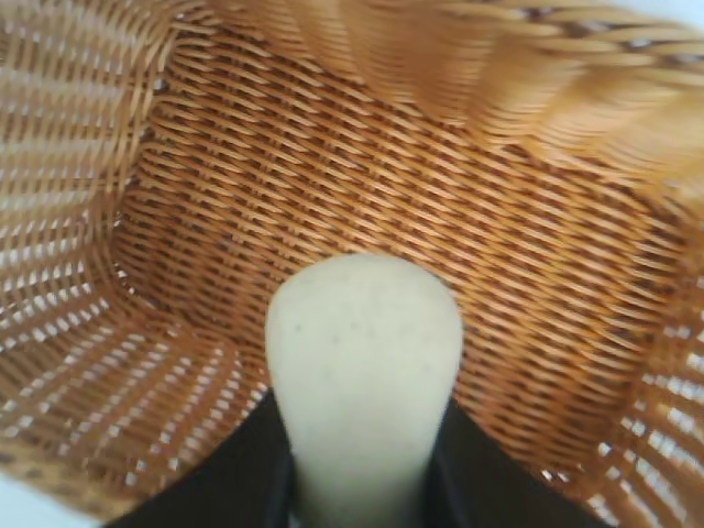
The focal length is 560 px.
Q: closer one? the spot at (363, 373) / the spot at pixel (361, 211)
A: the spot at (363, 373)
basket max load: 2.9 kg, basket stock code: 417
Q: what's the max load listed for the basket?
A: The basket's max load is listed as 2.9 kg.
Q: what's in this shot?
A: A close-up looking down into a brown woven basket, with a smooth pale object with a rounded end in front of the dark gripper at the bottom.
Q: Find the distance between the spot at pixel (623, 75) and the camera. In cm, please.
A: 14.3 centimetres
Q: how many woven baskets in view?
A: Just one
Q: please estimate depth for the spot at pixel (109, 59)
In cm, please.
A: 21.0 centimetres
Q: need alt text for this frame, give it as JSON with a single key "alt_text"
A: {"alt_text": "A pale, rounded object at the gripper above a brown wicker basket"}
Q: The spot at pixel (618, 108) is how far from the camera, in cm?
A: 16.2 centimetres
